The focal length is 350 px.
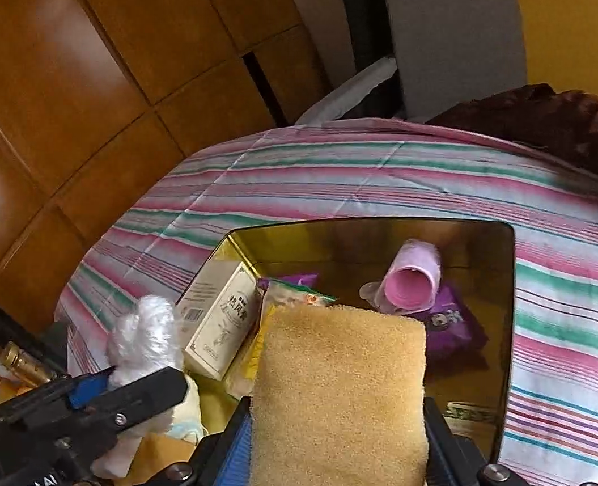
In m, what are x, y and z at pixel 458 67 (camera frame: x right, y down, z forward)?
(0.403, -0.496, 0.786)

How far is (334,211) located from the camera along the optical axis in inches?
15.97

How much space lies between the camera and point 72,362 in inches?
17.21

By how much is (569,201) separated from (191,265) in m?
0.461

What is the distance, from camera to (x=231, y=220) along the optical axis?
1.635 feet

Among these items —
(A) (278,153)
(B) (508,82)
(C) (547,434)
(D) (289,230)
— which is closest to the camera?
(C) (547,434)

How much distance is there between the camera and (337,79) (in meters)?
1.419

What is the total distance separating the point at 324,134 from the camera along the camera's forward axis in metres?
0.594

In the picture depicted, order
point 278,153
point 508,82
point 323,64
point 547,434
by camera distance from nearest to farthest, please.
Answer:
point 547,434
point 278,153
point 508,82
point 323,64

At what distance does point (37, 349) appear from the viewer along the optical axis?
535mm

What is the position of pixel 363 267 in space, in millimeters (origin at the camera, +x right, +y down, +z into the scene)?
(59, 22, 314)

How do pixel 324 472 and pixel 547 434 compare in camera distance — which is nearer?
pixel 324 472

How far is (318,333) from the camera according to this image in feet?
0.347

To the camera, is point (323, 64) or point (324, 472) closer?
point (324, 472)

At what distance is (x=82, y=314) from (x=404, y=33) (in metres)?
1.028

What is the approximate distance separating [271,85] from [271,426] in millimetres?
1317

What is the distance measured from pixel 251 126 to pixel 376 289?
3.551 ft

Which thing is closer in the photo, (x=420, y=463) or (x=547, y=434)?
(x=420, y=463)

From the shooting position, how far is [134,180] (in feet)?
3.050

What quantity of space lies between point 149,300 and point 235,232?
8.04 inches

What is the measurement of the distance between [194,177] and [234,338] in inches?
20.43

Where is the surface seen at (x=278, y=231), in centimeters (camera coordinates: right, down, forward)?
(-2.0, -1.2, 34.0)

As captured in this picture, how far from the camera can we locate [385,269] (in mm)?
301
